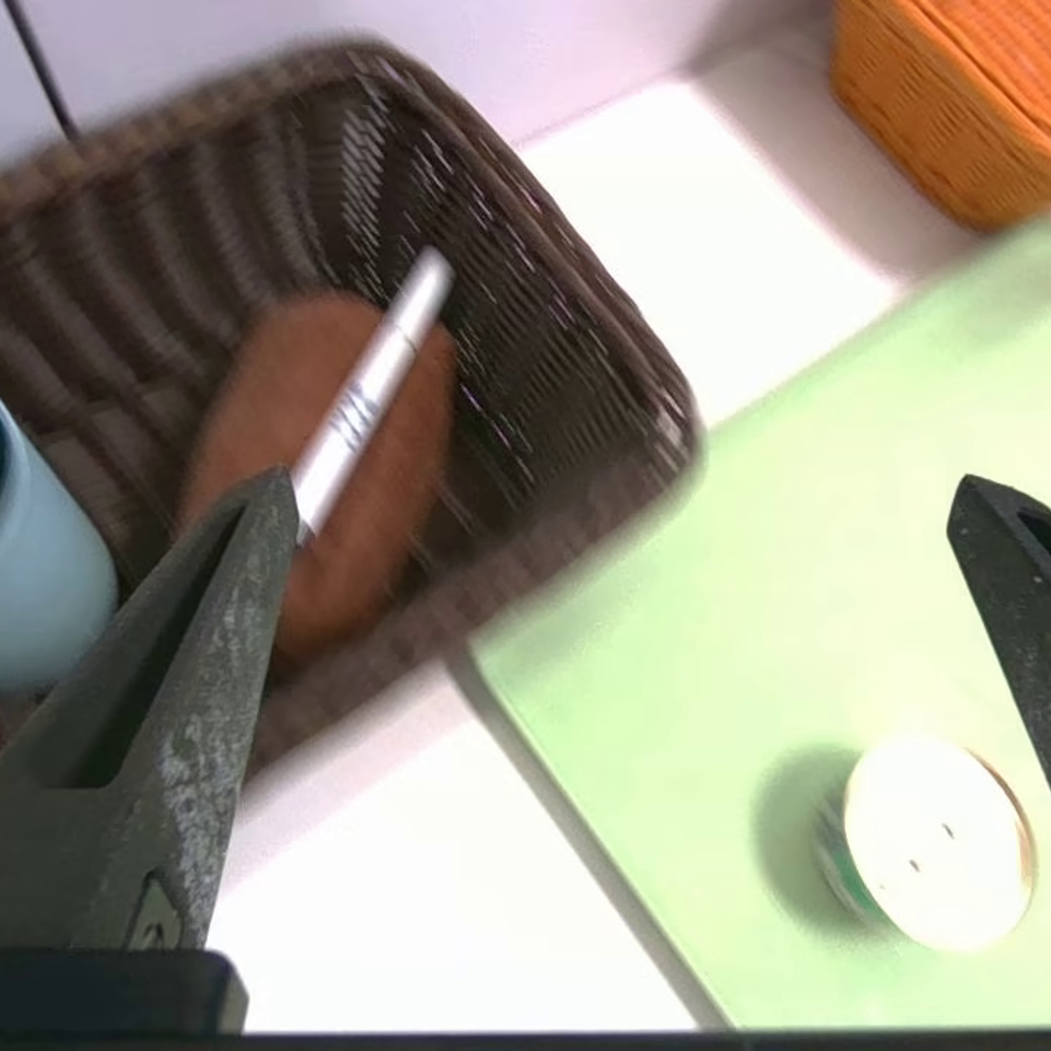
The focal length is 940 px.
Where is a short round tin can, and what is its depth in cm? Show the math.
Location: (936, 844)
Edge pixels: (846, 782), (1025, 913)
Size in pixels = sqrt((1025 - 846)^2 + (913 - 782)^2) = 222 px
Real size: about 7.1 cm
Depth = focal length * real size / size in pixels = 940 * 7.1 / 222 = 30.1 cm
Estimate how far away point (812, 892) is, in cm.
33.8
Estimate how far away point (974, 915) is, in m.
0.308
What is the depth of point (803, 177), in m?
0.468
